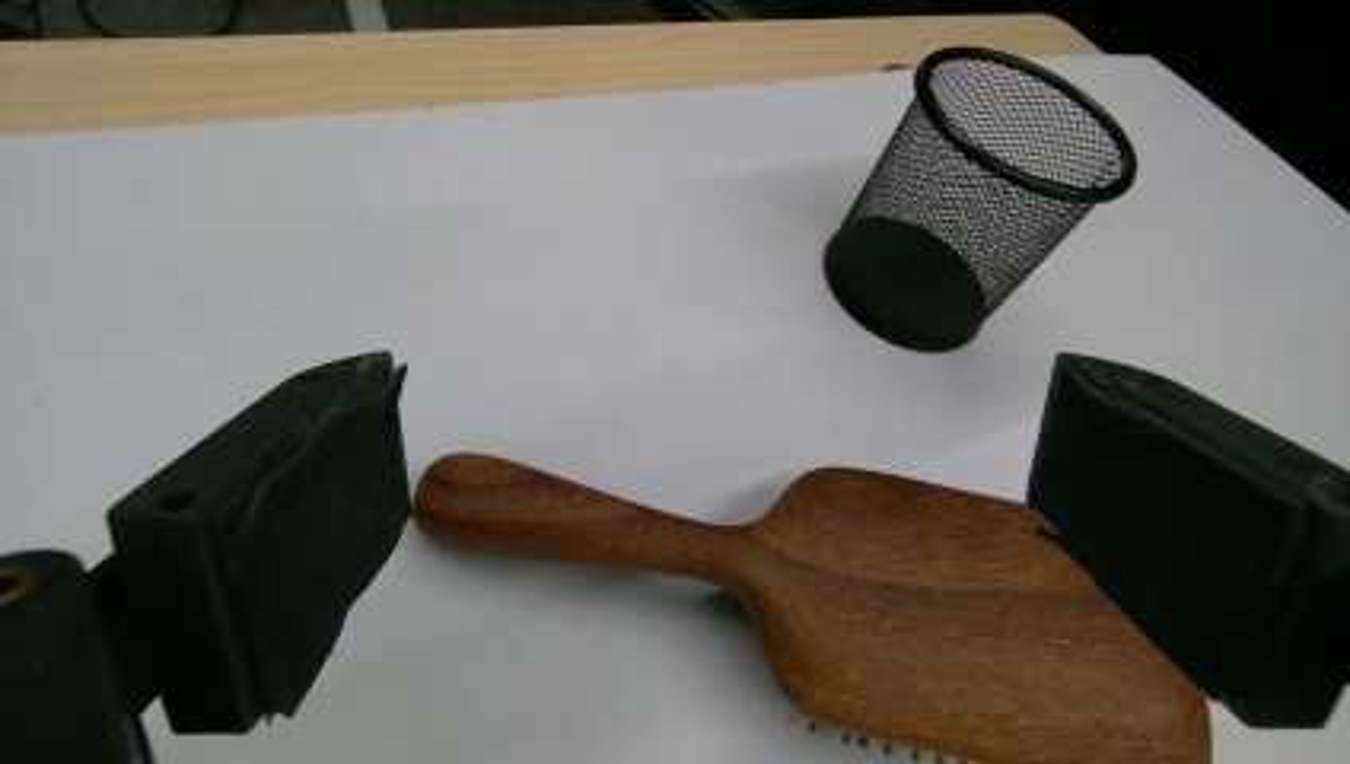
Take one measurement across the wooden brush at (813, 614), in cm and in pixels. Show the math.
Real size: about 7.4 cm
Opposite edges: (797, 705), (840, 470)
Size in pixels = sqrt((840 - 797)^2 + (705 - 470)^2) = 239 px
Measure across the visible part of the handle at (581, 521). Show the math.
Real size: about 2.2 cm
Opposite edges: (574, 561), (588, 489)
Size in pixels = sqrt((588 - 574)^2 + (561 - 489)^2) = 73 px
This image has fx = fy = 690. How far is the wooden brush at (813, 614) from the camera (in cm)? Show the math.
Distance from the camera = focal length * real size / size in pixels = 690 * 7.4 / 239 = 21.4 cm
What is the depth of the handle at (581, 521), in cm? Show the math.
Distance from the camera = focal length * real size / size in pixels = 690 * 2.2 / 73 = 20.8 cm
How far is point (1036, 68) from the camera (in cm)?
28.6
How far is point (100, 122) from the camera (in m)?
0.307
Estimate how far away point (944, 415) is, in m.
0.301
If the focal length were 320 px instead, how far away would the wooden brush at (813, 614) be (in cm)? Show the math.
Distance from the camera = focal length * real size / size in pixels = 320 * 7.4 / 239 = 9.9 cm
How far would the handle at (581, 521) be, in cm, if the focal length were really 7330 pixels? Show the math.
Distance from the camera = focal length * real size / size in pixels = 7330 * 2.2 / 73 = 220.9 cm
